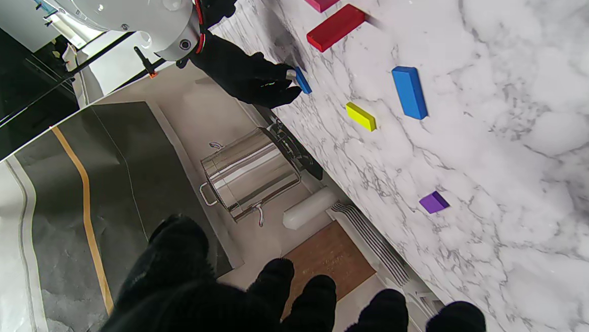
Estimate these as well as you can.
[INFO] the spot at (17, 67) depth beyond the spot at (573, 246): 3780 mm
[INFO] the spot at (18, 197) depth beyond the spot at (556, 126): 771 mm
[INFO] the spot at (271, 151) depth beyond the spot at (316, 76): 520 mm
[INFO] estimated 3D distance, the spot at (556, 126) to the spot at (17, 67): 5812 mm
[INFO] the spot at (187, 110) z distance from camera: 1051 mm
